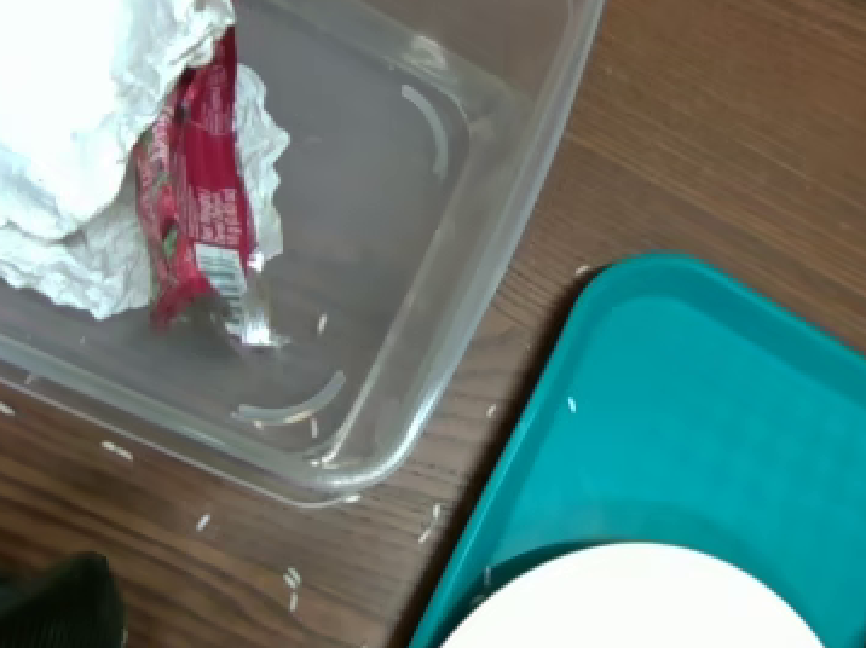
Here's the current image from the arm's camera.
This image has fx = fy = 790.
Question: If the picture stays fixed, which way must the frame move to put the teal tray at pixel column 724, row 453 in the centre, right or left?
Answer: right

Question: If I pad the canvas so the teal tray at pixel column 724, row 453 ends up centred, which side needs no padding, right or left?
Answer: left

